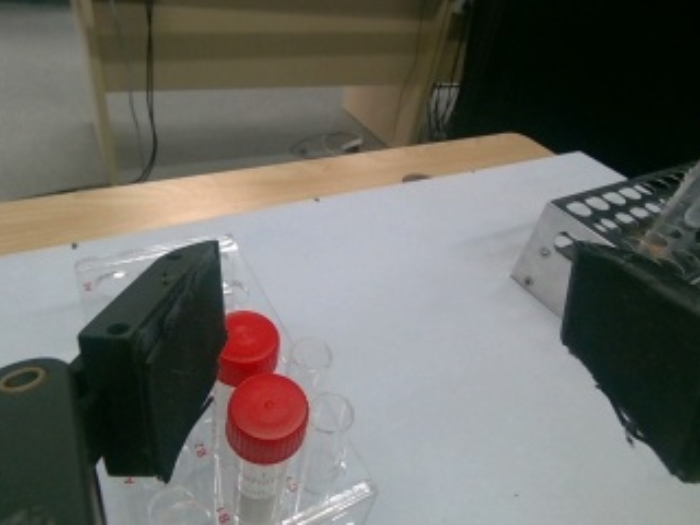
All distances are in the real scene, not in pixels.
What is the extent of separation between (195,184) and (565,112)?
1124mm

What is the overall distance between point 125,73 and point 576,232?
136.7 centimetres

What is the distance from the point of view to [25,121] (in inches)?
71.56

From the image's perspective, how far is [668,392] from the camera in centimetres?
7.2

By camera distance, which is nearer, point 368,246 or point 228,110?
point 368,246

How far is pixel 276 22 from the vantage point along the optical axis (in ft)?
4.71

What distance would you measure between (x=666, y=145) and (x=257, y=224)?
1.03 metres

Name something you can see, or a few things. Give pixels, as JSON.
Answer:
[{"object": "clear plastic rack", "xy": [342, 502]}]

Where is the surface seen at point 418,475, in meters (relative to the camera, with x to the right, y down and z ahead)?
(0.036, 0.111, 0.247)

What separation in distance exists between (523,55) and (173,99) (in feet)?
5.07

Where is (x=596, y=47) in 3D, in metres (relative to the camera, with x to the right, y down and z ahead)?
(0.593, -0.519, 1.143)

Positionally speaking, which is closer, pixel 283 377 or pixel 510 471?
pixel 283 377

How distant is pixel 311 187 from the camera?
1.616 ft

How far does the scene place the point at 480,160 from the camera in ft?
1.99

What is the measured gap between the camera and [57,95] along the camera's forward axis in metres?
2.04

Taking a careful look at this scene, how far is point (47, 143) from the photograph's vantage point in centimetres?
172.2

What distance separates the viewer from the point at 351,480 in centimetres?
16.7

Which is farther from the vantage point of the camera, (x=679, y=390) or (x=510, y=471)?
(x=510, y=471)
